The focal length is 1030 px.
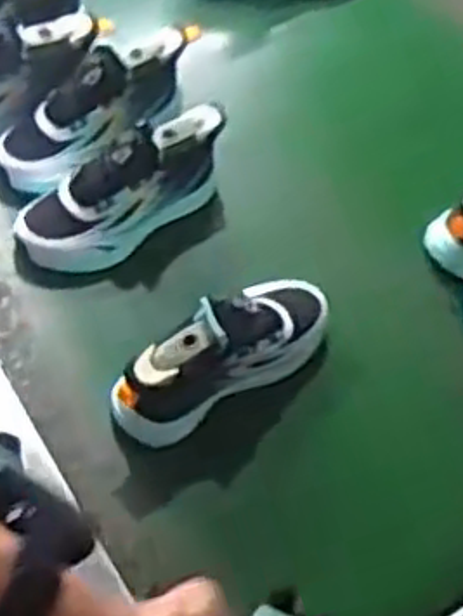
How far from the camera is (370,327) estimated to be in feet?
3.351

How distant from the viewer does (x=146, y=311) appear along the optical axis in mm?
975

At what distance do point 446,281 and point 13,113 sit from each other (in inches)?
18.37

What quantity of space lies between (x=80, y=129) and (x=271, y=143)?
0.679ft

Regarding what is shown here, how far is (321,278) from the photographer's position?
40.98 inches

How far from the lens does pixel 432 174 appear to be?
3.628 feet

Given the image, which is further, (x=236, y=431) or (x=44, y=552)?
(x=236, y=431)

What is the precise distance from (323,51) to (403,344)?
34.8 centimetres

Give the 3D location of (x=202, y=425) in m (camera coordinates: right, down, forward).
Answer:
(-0.027, 0.104, 0.930)

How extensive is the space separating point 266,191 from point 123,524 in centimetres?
38.2

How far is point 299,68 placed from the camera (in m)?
1.131

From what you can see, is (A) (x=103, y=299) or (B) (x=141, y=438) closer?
(B) (x=141, y=438)

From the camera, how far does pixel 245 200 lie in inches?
41.99

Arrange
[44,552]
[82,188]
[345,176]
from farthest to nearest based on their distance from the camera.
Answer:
[345,176] → [82,188] → [44,552]

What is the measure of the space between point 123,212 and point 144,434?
217 mm

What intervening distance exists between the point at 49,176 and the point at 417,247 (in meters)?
0.378

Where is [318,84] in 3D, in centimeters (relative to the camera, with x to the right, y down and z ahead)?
(9.5, -24.5, 112.7)

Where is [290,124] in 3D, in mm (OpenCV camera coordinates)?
(63, -197, 1102)

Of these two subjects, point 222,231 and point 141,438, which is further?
point 222,231

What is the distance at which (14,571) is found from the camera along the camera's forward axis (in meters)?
0.492

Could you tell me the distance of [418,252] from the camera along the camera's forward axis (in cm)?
106.6

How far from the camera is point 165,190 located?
990 mm

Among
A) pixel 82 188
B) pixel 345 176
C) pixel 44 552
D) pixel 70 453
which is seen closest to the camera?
pixel 44 552
